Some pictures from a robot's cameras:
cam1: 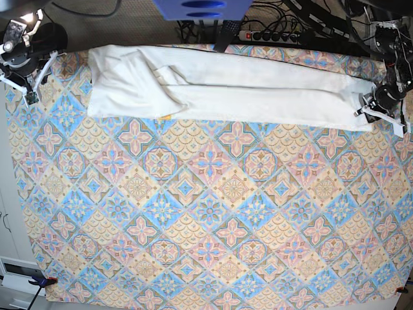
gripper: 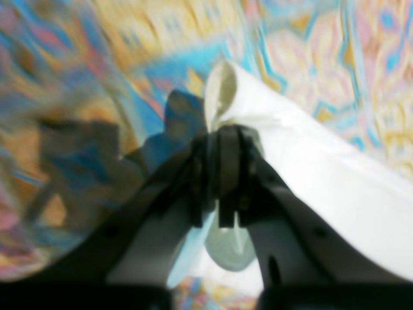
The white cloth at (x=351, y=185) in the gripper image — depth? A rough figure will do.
0.18 meters
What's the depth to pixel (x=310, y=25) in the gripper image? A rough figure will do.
0.17 meters
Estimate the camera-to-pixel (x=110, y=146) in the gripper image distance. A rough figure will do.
0.16 meters
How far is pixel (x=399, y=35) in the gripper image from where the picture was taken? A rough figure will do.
0.18 meters
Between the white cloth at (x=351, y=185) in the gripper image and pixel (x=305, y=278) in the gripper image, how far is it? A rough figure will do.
0.16 meters
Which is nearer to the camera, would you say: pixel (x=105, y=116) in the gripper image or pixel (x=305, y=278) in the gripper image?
Pixel (x=305, y=278) in the gripper image
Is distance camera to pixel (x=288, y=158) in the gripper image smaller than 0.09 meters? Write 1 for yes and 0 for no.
0
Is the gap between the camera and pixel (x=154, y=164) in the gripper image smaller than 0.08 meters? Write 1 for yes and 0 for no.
0
